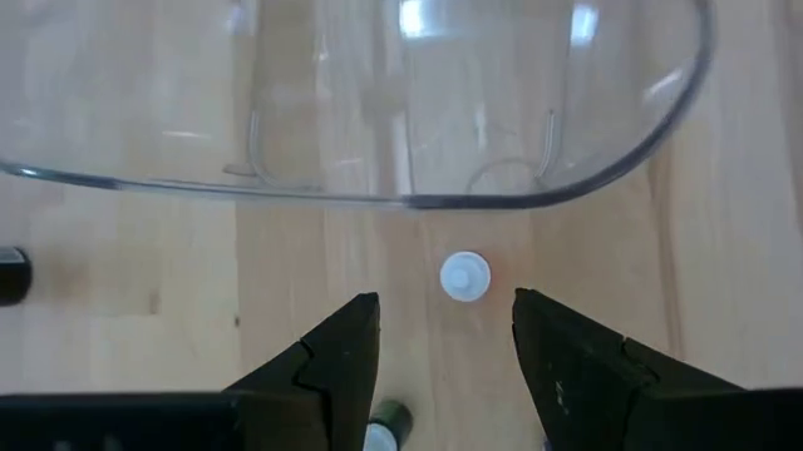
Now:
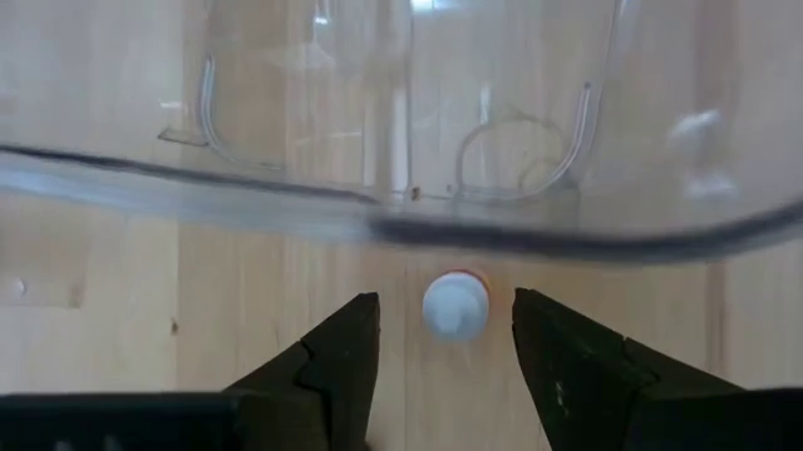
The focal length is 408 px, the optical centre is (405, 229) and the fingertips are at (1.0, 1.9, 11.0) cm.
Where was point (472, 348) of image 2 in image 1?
[482, 319]
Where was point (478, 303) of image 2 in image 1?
[482, 272]
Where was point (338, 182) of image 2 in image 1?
[361, 194]
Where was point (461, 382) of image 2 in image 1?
[474, 345]
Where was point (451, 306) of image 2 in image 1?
[460, 273]
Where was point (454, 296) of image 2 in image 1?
[463, 266]
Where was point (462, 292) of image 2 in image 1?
[469, 263]
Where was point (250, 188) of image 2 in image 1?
[291, 197]
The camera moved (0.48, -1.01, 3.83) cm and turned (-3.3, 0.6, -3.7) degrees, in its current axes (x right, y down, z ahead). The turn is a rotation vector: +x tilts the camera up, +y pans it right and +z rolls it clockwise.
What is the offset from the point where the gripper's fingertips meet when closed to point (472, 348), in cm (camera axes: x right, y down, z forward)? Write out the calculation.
Match in image 1: (482, 319)
Lens distortion: small
With the camera's turn undone = (482, 319) rotated by (3.3, -0.6, 3.7) degrees = (472, 299)
Disparity in y = 299 - 348 = -49 px
Pixels from centre = 299 - 229 = 70 px
Depth = (focal length * move down - pixels from centre * move ahead) / disparity = (408 * (-1.01) - 70 * 3.83) / (-49) = (-412.08 - 268.1) / (-49) = -680.18 / (-49) = 13.9 cm
Right of the camera = (x - centre x) * depth / focal length = (472 - 405) * 13.9 / 408 = 2.3 cm
Down from the camera = (y - centre y) * depth / focal length = (348 - 229) * 13.9 / 408 = 4.1 cm
Offset = (right, down, depth) - fingertips = (2.3, 4.1, 13.9) - (1.0, 1.9, 11.0) = (1.3, 2.2, 2.9) cm
Between the fingers? no
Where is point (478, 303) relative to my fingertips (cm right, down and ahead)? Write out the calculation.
Match in image 1: (482, 272)
Lens distortion: small
With the camera's turn undone = (482, 272) rotated by (3.3, -0.6, 3.7) degrees = (475, 253)
Disparity in y = 253 - 303 = -50 px
Pixels from centre = 253 - 229 = 24 px
Depth = (focal length * move down - pixels from centre * move ahead) / disparity = (408 * (-1.01) - 24 * 3.83) / (-50) = (-412.08 - 91.92) / (-50) = -504 / (-50) = 10.1 cm
Right of the camera = (x - centre x) * depth / focal length = (478 - 405) * 10.1 / 408 = 1.8 cm
Down from the camera = (y - centre y) * depth / focal length = (303 - 229) * 10.1 / 408 = 1.8 cm
Offset = (right, down, depth) - fingertips = (1.8, 1.8, 10.1) - (1.0, 1.9, 11.0) = (0.8, -0.1, -0.9) cm
Between the fingers? yes
